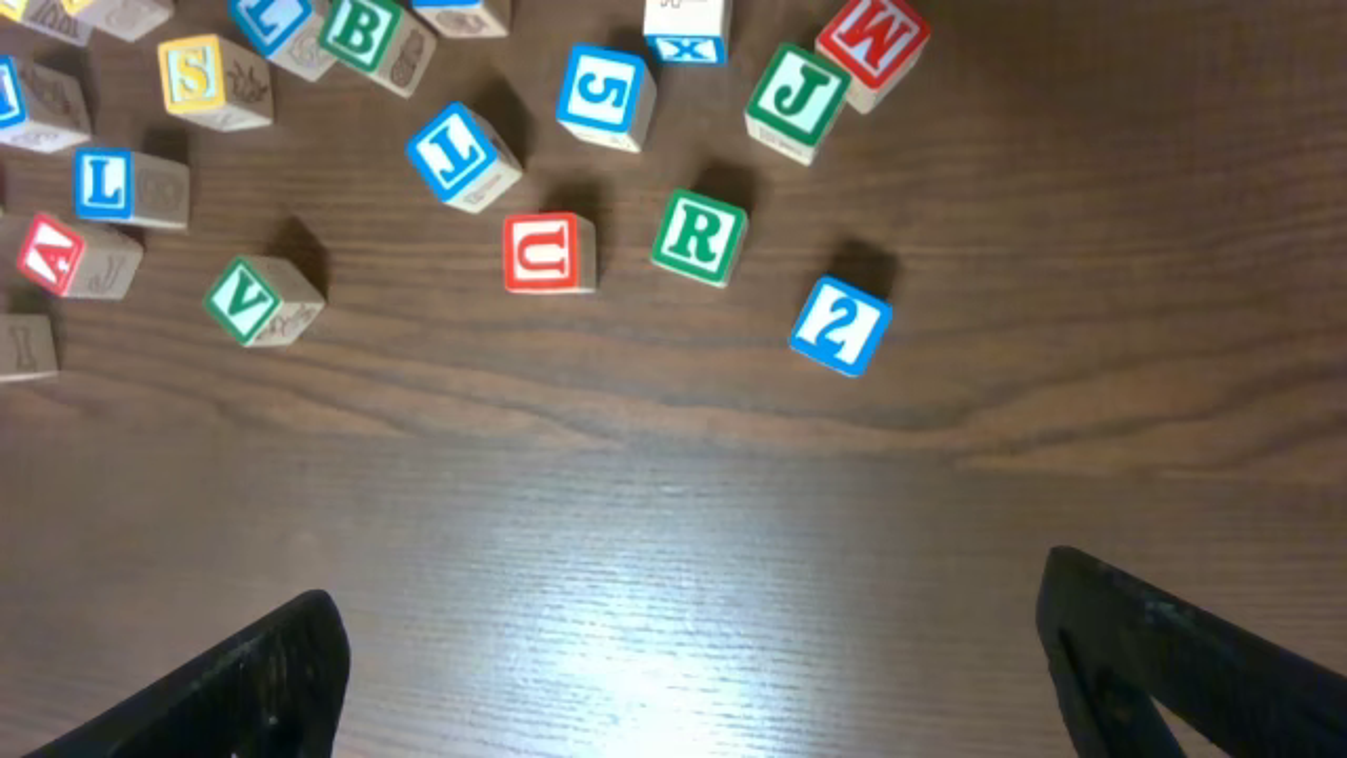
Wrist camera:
Starting your eye at the green picture cube at [704, 230] in the image and moving it to the cropped cube at [459, 156], does your gaze move left or right? -> left
If the photo were rotated 180 degrees, which side of the cropped cube at [459, 156] would the green picture cube at [704, 230] be on, left or right? -> left
